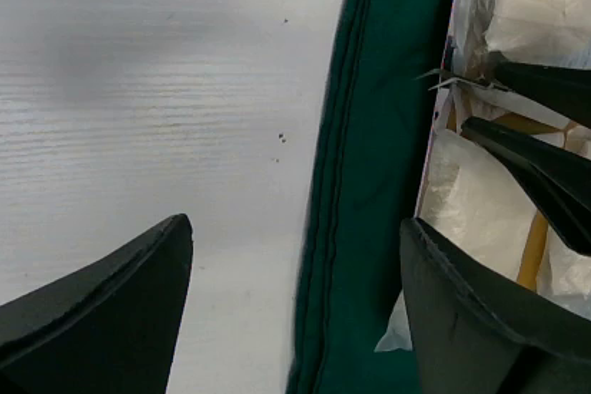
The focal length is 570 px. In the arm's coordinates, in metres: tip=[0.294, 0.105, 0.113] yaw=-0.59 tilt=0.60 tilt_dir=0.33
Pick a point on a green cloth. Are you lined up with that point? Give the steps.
Green cloth: pixel (345, 387)
Going straight down, the gripper lands at: (216, 114)
Offset right in the picture ≈ 0.062 m
Offset up in the picture ≈ -0.169 m
Picture right, in the arm's axes = (cos(yaw), sin(yaw)) = (cos(-0.59), sin(-0.59)) = (0.831, -0.556)
Picture up, in the arm's axes = (-sin(yaw), cos(yaw)) = (0.556, 0.831)
Move = offset right × picture right + offset up × picture up = 0.062 × (0.831, -0.556) + (-0.169) × (0.556, 0.831) = (-0.042, -0.175) m
New position = tip + move = (0.294, 0.105) + (-0.042, -0.175) = (0.252, -0.070) m
Length of the move = √((-0.042)² + (-0.175)²) = 0.180 m
Lined up (within 0.02 m)? 0.180 ≥ 0.02, so no
